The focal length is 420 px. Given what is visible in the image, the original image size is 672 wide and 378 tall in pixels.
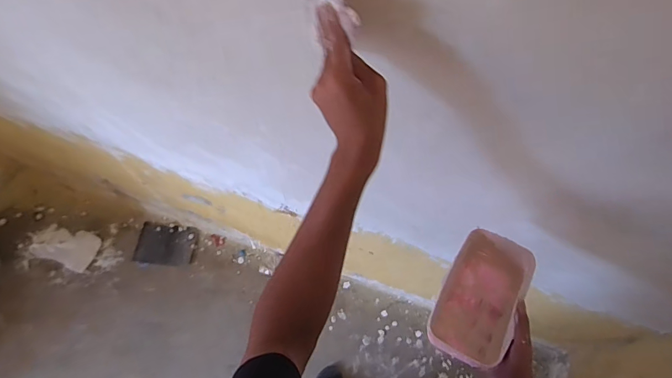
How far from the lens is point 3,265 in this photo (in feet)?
5.573

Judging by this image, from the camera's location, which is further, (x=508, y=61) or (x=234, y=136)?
(x=234, y=136)

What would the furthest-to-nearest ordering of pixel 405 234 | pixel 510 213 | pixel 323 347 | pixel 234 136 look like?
pixel 323 347
pixel 405 234
pixel 234 136
pixel 510 213

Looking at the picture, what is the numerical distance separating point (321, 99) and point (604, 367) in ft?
4.192

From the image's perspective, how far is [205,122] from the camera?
0.921 metres

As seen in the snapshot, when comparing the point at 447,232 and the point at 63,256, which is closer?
the point at 447,232

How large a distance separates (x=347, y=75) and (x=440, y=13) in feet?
0.391

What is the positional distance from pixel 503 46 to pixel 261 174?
70.9 centimetres

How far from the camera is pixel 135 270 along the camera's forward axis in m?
1.699

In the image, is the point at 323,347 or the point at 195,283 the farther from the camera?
the point at 195,283

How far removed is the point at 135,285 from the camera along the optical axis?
1.691 m

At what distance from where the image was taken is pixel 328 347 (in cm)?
154.1

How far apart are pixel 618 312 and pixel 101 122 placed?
1.383 meters

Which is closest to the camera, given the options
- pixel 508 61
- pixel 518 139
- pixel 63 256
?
pixel 508 61

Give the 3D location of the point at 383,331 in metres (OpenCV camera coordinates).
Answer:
(0.186, 0.544, 1.566)

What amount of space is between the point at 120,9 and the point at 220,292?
4.368 ft

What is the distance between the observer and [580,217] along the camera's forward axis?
0.643m

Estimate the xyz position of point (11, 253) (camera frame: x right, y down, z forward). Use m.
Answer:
(-1.222, 0.251, 1.736)

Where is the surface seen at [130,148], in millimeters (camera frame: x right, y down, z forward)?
(-555, -109, 1227)

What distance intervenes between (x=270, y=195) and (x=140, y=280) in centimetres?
85.8

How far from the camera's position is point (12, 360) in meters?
1.666

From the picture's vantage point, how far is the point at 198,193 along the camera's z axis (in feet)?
4.776

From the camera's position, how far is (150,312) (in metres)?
1.697
